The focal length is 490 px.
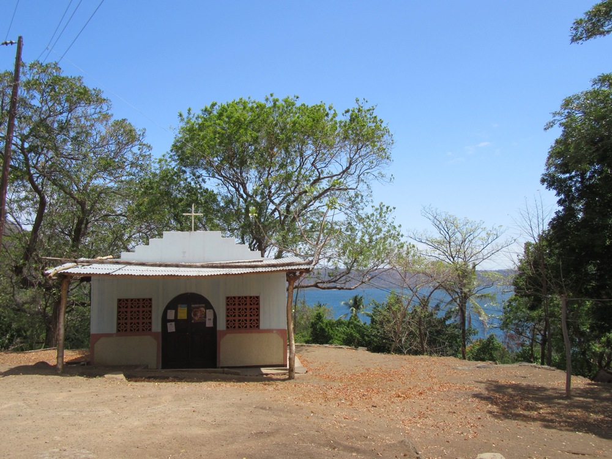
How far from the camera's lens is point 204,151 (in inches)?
701

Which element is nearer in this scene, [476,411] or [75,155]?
[476,411]

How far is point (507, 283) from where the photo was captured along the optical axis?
20422 millimetres

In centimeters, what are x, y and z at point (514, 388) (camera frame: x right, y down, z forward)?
(471, 358, 1103)

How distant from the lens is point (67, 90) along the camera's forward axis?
15469 mm

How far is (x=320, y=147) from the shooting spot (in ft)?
60.5

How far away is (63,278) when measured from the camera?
10859 mm

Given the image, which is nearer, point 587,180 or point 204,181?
point 587,180

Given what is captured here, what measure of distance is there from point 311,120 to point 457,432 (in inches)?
499

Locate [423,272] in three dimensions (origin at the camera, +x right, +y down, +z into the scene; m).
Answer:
(4.75, 1.74, 19.77)

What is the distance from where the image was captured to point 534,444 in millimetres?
6898

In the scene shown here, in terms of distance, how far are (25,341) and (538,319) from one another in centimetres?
2239

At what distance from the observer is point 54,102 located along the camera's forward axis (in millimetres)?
15445

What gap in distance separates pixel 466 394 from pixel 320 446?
5382 millimetres

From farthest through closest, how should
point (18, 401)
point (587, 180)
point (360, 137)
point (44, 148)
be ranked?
point (360, 137)
point (44, 148)
point (587, 180)
point (18, 401)

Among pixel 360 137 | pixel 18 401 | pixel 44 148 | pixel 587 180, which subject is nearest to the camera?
pixel 18 401

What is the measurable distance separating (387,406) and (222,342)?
17.1 feet

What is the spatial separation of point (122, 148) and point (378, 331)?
12.8 meters

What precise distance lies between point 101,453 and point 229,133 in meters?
13.7

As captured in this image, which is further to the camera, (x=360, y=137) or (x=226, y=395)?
(x=360, y=137)

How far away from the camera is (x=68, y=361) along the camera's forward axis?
1327cm

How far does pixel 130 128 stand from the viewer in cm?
1720

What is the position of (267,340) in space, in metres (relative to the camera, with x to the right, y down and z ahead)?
(-0.98, 2.84, 12.55)
